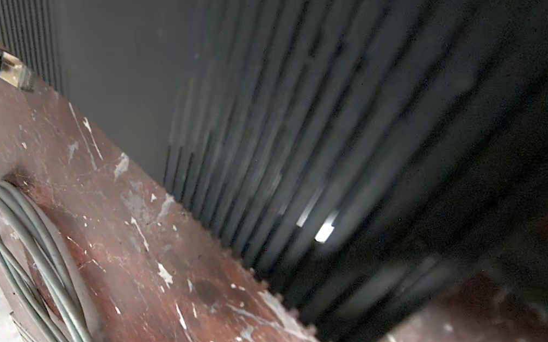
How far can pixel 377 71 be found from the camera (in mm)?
49

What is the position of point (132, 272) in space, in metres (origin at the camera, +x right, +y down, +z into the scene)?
(-0.072, 0.049, 0.175)

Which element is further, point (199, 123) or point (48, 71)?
point (48, 71)

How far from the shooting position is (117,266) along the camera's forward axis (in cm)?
18.4

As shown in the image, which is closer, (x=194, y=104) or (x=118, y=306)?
(x=194, y=104)

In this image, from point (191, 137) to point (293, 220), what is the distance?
0.080 ft

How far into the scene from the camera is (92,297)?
9.21 inches

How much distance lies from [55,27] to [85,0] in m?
0.017

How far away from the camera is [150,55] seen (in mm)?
68

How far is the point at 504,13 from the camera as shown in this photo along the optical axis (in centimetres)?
4.2

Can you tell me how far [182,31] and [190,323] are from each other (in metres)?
0.132

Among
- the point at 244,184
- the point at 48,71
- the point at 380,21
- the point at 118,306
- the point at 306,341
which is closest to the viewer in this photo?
the point at 380,21

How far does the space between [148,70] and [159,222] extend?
0.083m

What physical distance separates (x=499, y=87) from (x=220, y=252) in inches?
3.78

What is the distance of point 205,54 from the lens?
61 millimetres

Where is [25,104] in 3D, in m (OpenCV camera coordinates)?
(-0.133, -0.035, 0.173)

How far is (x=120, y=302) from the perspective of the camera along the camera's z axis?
0.666 ft

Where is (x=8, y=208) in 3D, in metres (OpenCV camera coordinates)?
(-0.185, 0.024, 0.218)

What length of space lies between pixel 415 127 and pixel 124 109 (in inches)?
2.30

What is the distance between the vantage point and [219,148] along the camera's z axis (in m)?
0.068

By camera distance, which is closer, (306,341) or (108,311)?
(306,341)

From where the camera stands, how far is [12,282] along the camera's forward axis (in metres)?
0.321

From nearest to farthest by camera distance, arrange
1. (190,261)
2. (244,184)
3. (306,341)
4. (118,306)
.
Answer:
(244,184)
(306,341)
(190,261)
(118,306)
